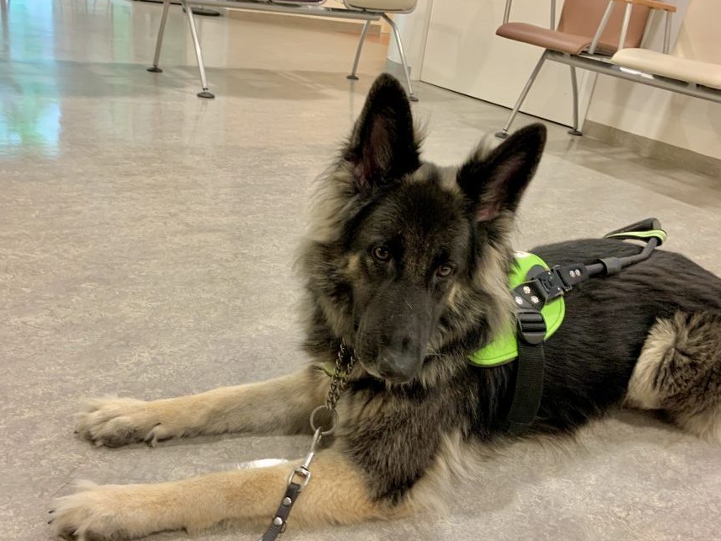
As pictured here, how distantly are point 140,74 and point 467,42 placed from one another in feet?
13.0

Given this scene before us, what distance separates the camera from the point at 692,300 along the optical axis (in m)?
1.97

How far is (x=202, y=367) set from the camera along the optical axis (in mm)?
2046

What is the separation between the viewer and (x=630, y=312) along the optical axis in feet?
6.24

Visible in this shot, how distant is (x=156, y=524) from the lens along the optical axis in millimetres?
1417

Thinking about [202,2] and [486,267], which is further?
[202,2]

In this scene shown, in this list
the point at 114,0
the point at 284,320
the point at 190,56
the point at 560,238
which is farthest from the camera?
the point at 114,0

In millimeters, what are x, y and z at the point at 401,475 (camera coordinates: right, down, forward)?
(109, 546, 1560)

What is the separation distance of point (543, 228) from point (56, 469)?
9.61ft

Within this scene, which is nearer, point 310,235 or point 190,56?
point 310,235

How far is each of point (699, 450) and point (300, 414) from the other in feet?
4.50

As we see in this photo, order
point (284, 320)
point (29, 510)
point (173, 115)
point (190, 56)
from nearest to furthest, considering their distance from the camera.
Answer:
1. point (29, 510)
2. point (284, 320)
3. point (173, 115)
4. point (190, 56)

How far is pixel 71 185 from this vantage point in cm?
327

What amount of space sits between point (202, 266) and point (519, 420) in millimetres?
1580

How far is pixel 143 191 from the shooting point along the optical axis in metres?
3.36

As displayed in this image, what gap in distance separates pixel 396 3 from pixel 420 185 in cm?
577

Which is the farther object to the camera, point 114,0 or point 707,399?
point 114,0

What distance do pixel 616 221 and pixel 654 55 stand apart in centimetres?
195

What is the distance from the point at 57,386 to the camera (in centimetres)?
185

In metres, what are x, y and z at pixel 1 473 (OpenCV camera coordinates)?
(-0.91, 0.51, 1.53)

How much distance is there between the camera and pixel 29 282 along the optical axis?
7.69 ft

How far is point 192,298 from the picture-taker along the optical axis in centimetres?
244

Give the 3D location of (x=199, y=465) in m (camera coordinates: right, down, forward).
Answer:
(-0.45, 0.55, 1.67)
